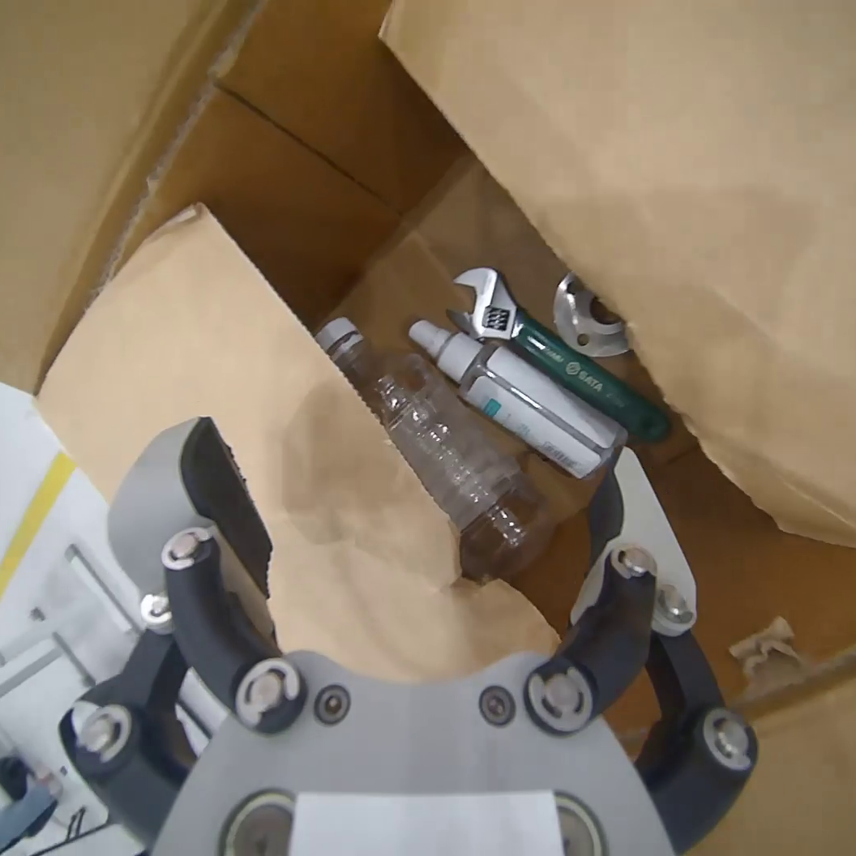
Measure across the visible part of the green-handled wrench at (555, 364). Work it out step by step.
True span ~ 14.5 cm
Edge pixels: (454, 279), (645, 440)
Apparent span = sqrt((645 - 454)**2 + (440 - 279)**2) = 250 px
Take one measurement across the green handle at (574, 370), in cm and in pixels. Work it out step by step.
True span ~ 10.3 cm
Edge pixels: (516, 330), (666, 435)
Apparent span = sqrt((666 - 516)**2 + (435 - 330)**2) = 183 px
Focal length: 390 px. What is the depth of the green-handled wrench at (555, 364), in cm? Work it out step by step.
Distance = focal length * true span / apparent span = 390 * 14.5 / 250 = 22.6 cm
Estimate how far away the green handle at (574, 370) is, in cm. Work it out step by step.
Distance = focal length * true span / apparent span = 390 * 10.3 / 183 = 22.0 cm
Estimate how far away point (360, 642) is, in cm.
14.7
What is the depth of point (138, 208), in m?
0.12
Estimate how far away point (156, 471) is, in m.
0.09
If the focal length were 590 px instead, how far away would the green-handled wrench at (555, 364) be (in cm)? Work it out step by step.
Distance = focal length * true span / apparent span = 590 * 14.5 / 250 = 34.2 cm
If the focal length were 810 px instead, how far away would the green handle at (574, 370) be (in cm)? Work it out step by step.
Distance = focal length * true span / apparent span = 810 * 10.3 / 183 = 45.6 cm
